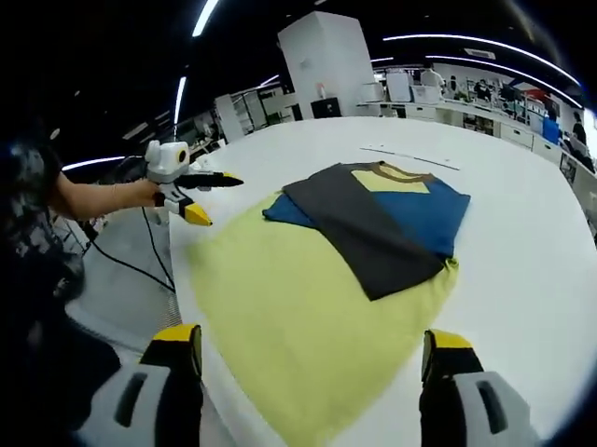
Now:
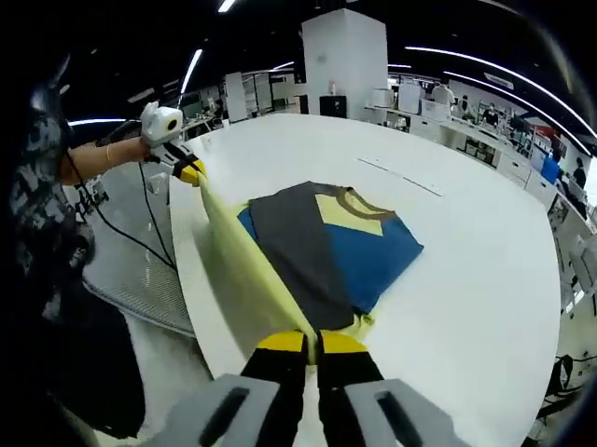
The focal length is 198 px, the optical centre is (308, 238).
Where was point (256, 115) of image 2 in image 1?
[253, 131]
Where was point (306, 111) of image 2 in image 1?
[301, 119]
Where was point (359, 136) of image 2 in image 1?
[358, 128]
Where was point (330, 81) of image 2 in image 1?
[318, 85]
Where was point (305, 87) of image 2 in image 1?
[295, 96]
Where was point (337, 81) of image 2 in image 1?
[324, 84]
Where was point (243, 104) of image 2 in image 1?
[238, 125]
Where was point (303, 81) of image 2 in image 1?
[292, 91]
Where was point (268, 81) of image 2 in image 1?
[257, 98]
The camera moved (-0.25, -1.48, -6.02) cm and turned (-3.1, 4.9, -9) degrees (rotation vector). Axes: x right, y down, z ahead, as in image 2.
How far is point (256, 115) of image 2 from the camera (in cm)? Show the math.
Same point in image 1: (253, 131)
Lens distortion: too large to triangulate
Depth by eye ≈ 537.0 cm
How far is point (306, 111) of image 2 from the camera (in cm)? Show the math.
Same point in image 1: (301, 119)
Lens distortion: too large to triangulate
Depth by eye ≈ 302.6 cm
